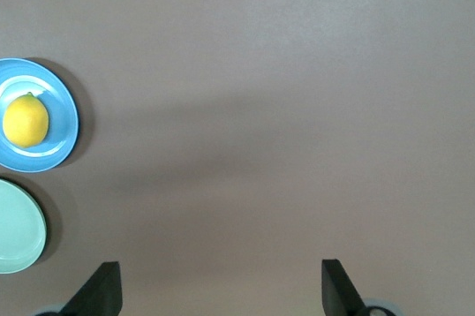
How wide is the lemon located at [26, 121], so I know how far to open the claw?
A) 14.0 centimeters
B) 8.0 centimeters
B) 8.0 centimeters
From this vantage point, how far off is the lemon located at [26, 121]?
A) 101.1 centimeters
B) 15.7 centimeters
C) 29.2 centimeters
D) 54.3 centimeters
D) 54.3 centimeters
